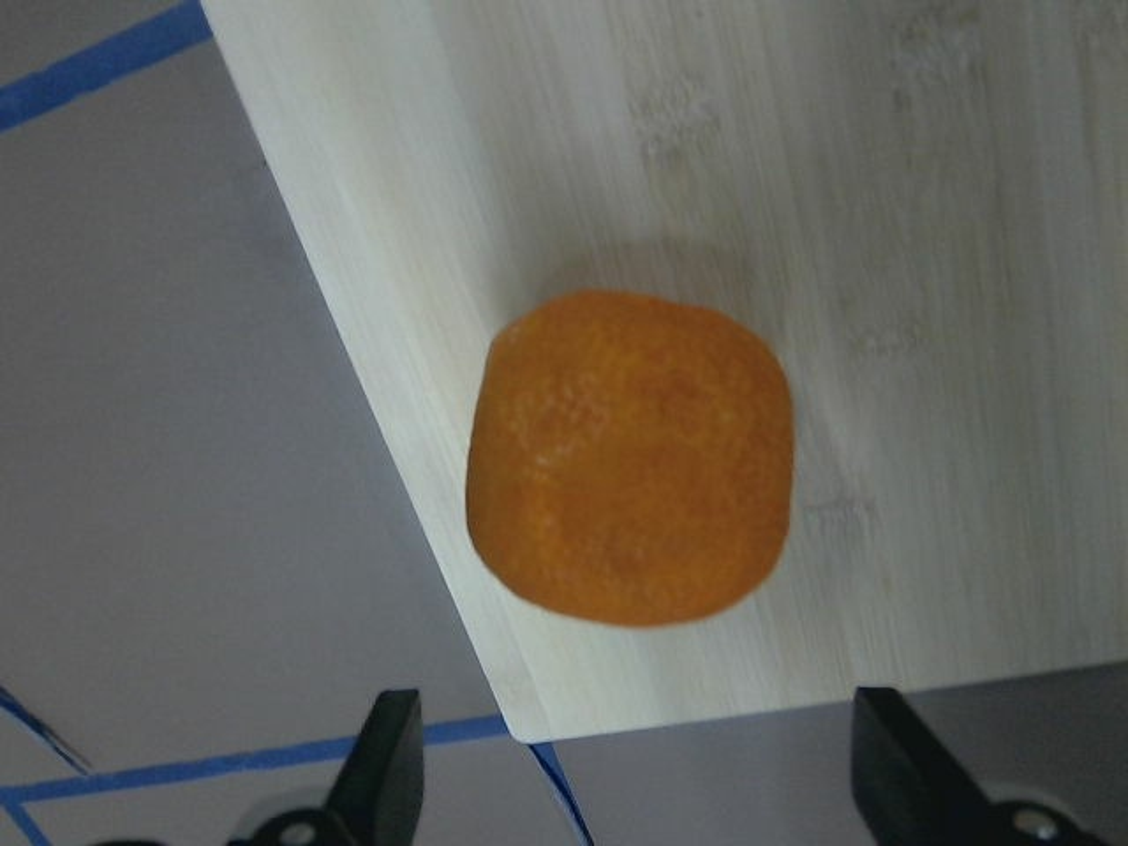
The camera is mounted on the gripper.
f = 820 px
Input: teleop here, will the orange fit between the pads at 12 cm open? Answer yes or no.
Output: Yes
